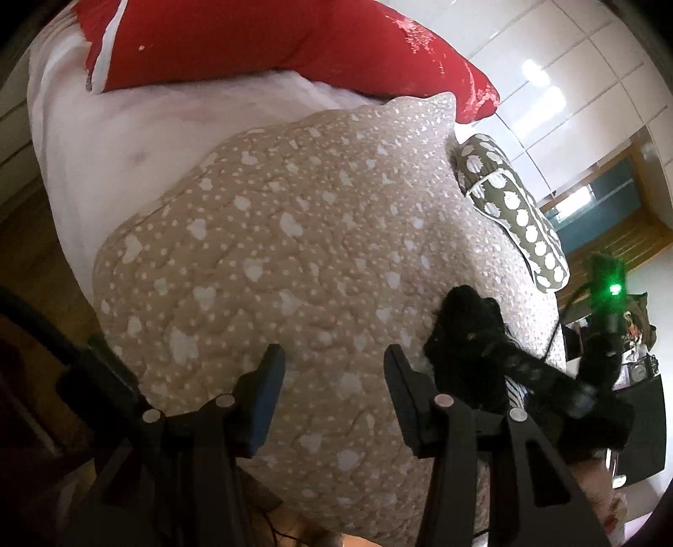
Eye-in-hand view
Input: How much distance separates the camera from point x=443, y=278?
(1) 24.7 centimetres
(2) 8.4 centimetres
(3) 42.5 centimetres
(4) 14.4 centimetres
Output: 1
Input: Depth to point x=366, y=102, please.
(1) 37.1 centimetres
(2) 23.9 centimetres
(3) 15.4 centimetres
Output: 1
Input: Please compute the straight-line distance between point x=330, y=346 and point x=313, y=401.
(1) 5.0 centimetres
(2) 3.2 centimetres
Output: 2
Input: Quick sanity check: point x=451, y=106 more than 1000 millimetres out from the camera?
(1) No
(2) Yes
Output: 1
